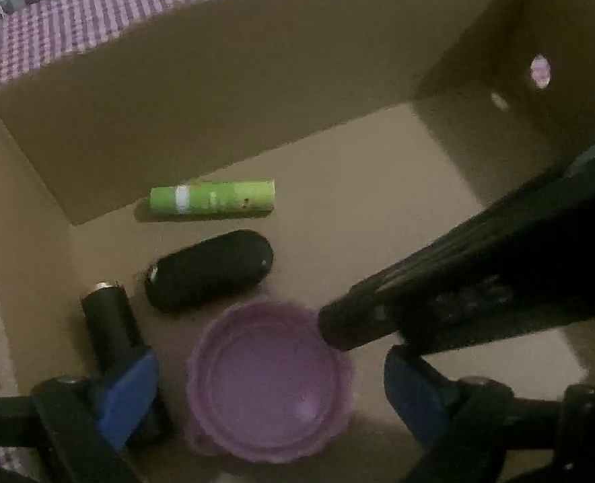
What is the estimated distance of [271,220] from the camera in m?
0.274

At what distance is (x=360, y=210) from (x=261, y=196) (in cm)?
5.6

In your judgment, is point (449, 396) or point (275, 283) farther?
point (275, 283)

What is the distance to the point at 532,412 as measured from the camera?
0.083 meters

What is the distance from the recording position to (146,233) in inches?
10.54

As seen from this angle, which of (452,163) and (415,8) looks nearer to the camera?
(415,8)

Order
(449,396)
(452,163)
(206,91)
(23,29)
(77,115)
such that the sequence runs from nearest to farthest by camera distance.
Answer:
(449,396)
(77,115)
(206,91)
(452,163)
(23,29)

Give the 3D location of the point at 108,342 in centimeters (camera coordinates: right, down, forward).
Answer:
(-8.6, 4.7, 21.6)

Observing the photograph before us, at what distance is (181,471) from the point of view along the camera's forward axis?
21.5cm

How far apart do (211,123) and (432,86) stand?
0.153 meters

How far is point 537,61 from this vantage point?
294 mm

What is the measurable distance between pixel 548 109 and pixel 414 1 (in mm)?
123

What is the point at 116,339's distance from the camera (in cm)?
21.7

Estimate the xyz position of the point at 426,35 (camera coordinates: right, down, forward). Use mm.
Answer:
(78, -122, 277)

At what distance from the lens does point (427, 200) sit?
284 mm

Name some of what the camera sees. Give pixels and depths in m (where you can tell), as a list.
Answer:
- black oval case [209,278]: 0.239 m
- black cylinder [114,327]: 0.219 m
- cardboard box [198,94]: 0.239 m
- green tube [213,196]: 0.263 m
- round purple lid [269,381]

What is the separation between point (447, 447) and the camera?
76 millimetres

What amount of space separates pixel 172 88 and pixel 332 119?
110 millimetres
